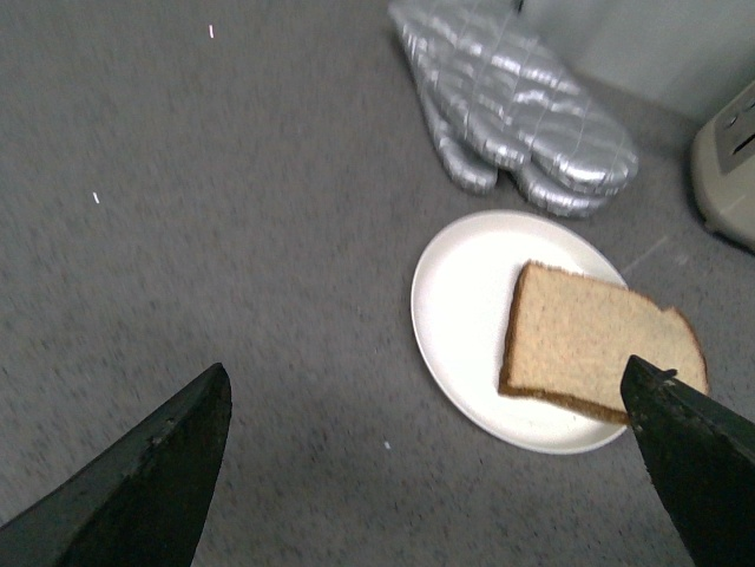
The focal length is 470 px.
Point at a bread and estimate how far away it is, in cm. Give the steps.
Location: (590, 343)
Opposite edges: (508, 325), (706, 378)
Size in the image = √((706 - 508)² + (378 - 325)²) = 205 px
Actual size ≈ 14.2 cm
Depth = focal length × actual size / size in the image = 470 × 14.2 / 205 = 32.6 cm
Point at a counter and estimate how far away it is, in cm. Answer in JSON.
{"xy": [214, 177], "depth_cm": 36.3}
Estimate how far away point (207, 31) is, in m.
0.45
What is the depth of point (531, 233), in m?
0.39
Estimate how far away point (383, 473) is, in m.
0.28
